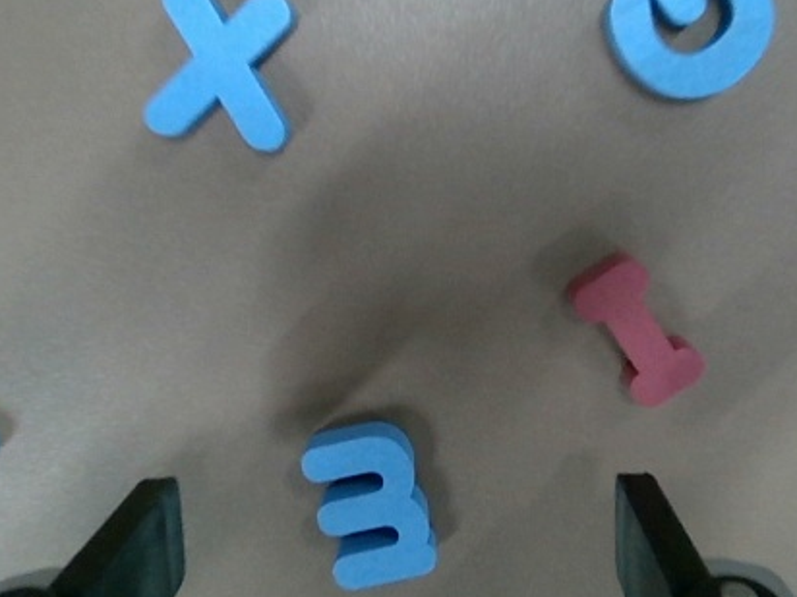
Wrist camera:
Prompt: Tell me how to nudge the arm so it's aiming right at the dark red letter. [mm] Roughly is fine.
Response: 51 millimeters to the right, 36 millimeters up

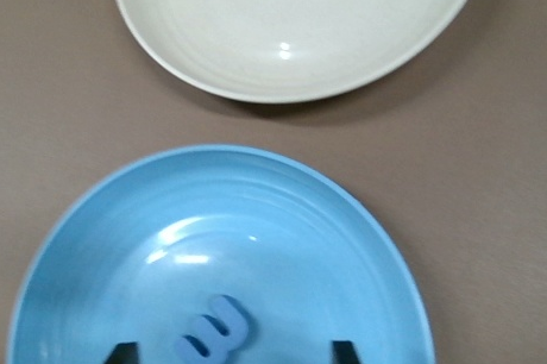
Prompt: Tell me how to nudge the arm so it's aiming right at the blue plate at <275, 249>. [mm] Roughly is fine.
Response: 16 millimeters to the right, 23 millimeters up

